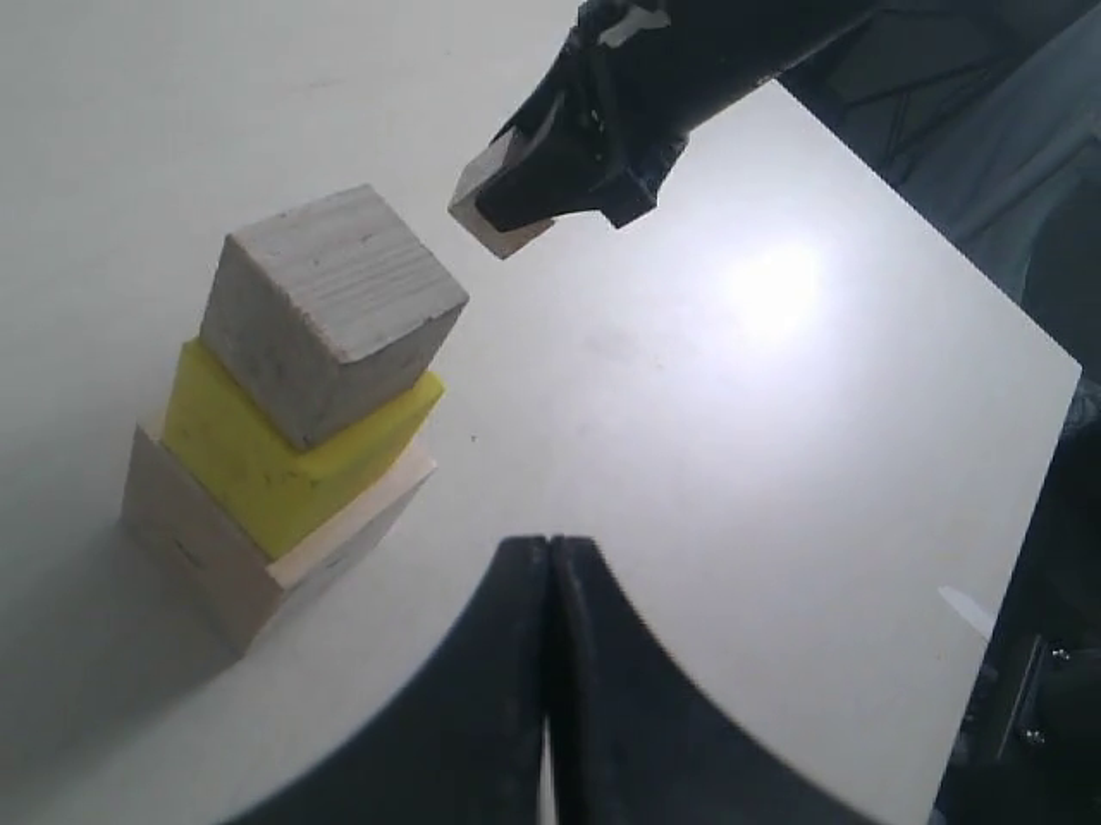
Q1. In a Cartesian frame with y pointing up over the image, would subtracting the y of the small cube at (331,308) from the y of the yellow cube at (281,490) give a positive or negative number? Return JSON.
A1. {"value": "negative"}

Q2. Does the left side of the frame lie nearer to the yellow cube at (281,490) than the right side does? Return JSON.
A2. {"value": "yes"}

